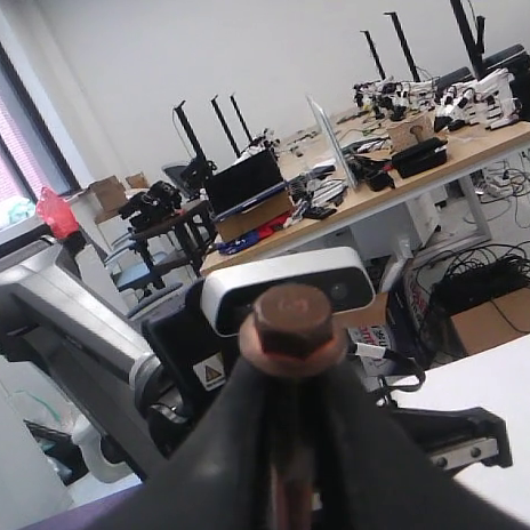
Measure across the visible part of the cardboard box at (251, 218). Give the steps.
Real span ~ 27.7 cm
Edges: (220, 233), (290, 200)
Apparent span = sqrt((290 - 220)**2 + (233 - 200)**2) = 77 px
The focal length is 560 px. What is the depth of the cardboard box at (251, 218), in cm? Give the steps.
Distance = focal length * real span / apparent span = 560 * 27.7 / 77 = 201.5 cm
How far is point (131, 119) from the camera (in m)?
4.794
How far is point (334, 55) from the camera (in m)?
4.601
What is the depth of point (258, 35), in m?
4.552
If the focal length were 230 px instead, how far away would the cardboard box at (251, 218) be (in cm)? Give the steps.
Distance = focal length * real span / apparent span = 230 * 27.7 / 77 = 82.7 cm
